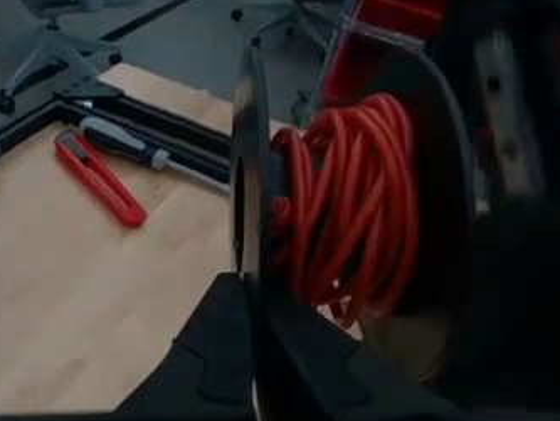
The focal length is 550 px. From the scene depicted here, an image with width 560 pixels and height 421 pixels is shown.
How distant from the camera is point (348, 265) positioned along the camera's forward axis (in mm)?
113

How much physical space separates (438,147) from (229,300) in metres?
0.052

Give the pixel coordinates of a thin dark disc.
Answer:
(244,154)

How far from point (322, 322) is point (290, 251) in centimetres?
2.7

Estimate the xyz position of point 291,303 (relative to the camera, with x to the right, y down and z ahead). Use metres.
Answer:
(0.002, 0.015, 0.091)

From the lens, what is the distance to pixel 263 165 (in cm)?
10.1

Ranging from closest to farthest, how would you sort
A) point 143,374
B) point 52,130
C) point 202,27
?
point 143,374 → point 52,130 → point 202,27

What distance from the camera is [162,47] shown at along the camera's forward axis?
270.4 centimetres

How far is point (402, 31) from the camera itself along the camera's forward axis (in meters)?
1.740

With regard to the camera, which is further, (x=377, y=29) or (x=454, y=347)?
(x=377, y=29)

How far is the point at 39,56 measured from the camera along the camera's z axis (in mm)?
2079

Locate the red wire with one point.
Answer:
(348, 213)

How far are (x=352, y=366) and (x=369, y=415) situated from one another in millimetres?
12

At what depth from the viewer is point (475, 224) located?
103mm

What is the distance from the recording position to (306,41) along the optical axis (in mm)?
3233

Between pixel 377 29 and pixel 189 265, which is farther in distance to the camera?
pixel 377 29

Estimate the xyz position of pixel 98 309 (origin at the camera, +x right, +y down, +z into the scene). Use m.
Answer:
(-0.141, 0.077, 0.409)

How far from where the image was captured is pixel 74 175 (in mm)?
523
